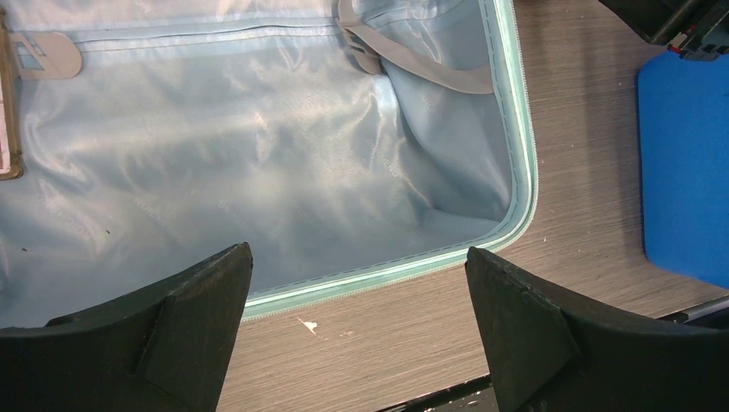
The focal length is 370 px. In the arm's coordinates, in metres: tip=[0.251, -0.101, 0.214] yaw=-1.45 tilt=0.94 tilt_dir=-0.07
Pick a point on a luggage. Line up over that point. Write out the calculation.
Luggage: pixel (258, 154)
Going straight down, the gripper lands at: (306, 236)
Gap right in the picture ~ -0.043 m
Gap up in the picture ~ 0.071 m
Picture right, in the arm's axes = (cos(yaw), sin(yaw)) = (cos(-1.45), sin(-1.45)) = (0.121, -0.993)
Picture up, in the arm's axes = (-sin(yaw), cos(yaw)) = (0.993, 0.121)
Move = gap right * picture right + gap up * picture up = -0.043 * (0.121, -0.993) + 0.071 * (0.993, 0.121) = (0.065, 0.051) m
Goal = tip + move = (0.251, -0.101) + (0.065, 0.051) = (0.316, -0.050) m
Length of the move = sqrt(0.065**2 + 0.051**2) = 0.083 m
Lined up to begin with (within 0.02 m)? 0.083 >= 0.02, so no
